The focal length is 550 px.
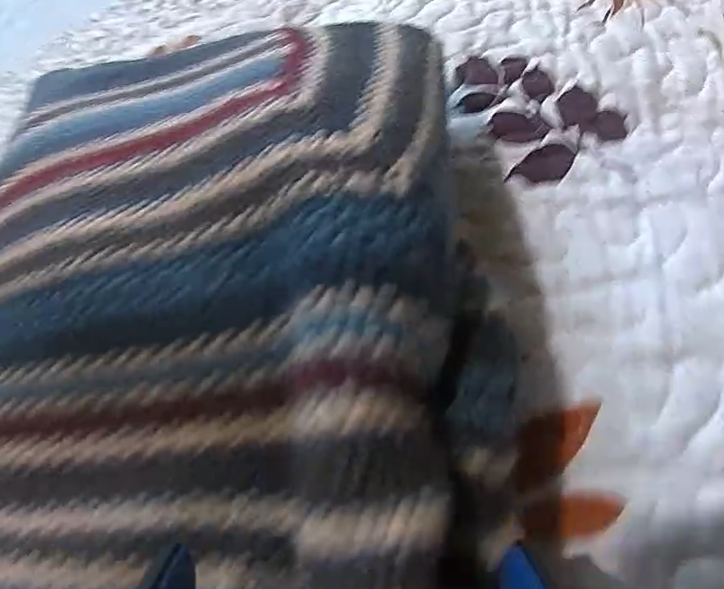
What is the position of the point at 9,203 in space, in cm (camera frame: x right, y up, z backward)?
(-14.9, 4.8, -20.1)

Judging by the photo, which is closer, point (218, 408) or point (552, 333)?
point (218, 408)

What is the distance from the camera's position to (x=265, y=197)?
0.159 metres

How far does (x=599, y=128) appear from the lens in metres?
0.220

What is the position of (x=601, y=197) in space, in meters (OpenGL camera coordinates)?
(0.094, 0.042, -0.203)

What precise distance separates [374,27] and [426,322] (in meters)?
0.145

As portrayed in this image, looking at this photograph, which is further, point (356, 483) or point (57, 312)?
point (57, 312)

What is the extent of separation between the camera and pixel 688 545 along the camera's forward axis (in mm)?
136

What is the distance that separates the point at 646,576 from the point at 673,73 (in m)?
0.223

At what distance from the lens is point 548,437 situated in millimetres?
168

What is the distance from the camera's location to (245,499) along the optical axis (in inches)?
5.43

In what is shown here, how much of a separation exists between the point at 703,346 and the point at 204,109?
196 millimetres

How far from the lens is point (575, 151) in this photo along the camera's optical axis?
0.713ft

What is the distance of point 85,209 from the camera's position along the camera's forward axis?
0.583 ft

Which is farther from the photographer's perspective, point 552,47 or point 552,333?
point 552,47

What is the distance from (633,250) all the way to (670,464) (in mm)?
80

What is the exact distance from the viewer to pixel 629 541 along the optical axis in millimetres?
144

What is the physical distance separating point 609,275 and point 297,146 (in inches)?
4.59

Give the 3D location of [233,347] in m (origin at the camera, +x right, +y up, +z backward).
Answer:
(-0.036, -0.014, -0.151)

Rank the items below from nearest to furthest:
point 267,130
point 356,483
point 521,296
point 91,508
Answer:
1. point 356,483
2. point 91,508
3. point 267,130
4. point 521,296

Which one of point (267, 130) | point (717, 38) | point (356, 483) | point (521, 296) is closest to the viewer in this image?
point (356, 483)

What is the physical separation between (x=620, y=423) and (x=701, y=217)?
91 mm

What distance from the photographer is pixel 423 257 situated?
0.483 ft
